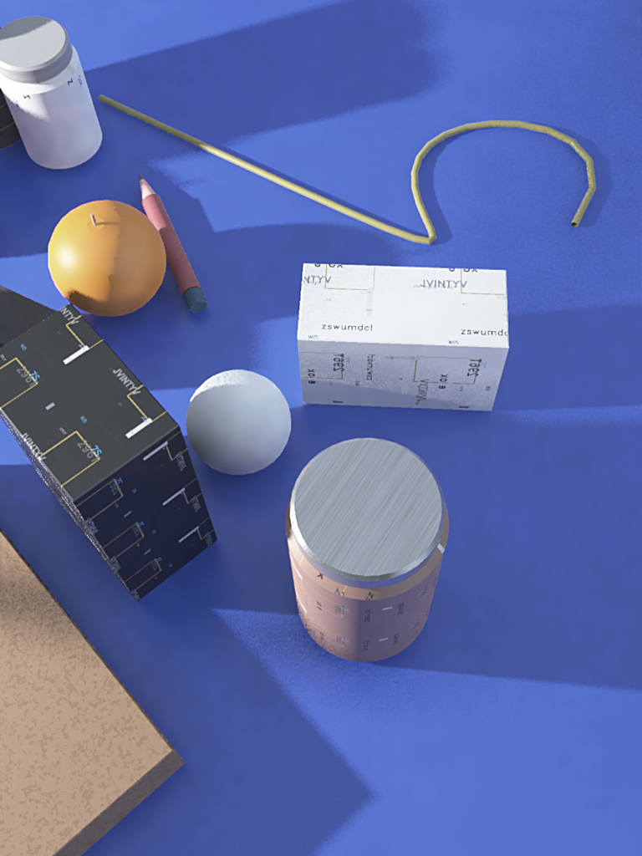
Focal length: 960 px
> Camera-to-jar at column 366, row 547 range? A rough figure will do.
About 451 mm.
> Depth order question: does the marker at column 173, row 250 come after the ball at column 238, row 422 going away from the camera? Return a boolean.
True
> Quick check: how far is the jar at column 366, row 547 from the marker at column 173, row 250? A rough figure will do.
About 336 mm.
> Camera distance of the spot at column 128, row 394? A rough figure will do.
About 479 mm.
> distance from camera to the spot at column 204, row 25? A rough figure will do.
About 831 mm.
